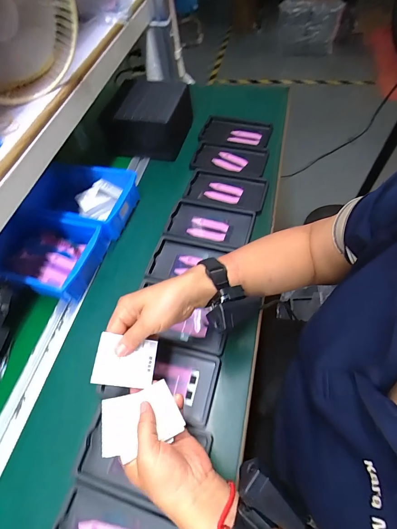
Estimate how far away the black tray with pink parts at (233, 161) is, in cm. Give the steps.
Edge pixels: (193, 157), (266, 165)
Actual span ≈ 16.2 cm
Span in pixels = √((266 - 193)² + (165 - 157)²) = 73 px
Focal length ≈ 300 px
Distance = focal length × actual span / span in pixels = 300 × 16.2 / 73 = 66.6 cm
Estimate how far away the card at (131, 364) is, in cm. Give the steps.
Edge pixels: (95, 356), (154, 367)
Actual span ≈ 7.1 cm
Span in pixels = √((154 - 95)² + (367 - 356)²) = 60 px
Distance = focal length × actual span / span in pixels = 300 × 7.1 / 60 = 35.5 cm
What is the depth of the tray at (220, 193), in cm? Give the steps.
Edge pixels: (187, 187), (264, 198)
Actual span ≈ 16.3 cm
Span in pixels = √((264 - 187)² + (198 - 187)²) = 78 px
Distance = focal length × actual span / span in pixels = 300 × 16.3 / 78 = 62.7 cm
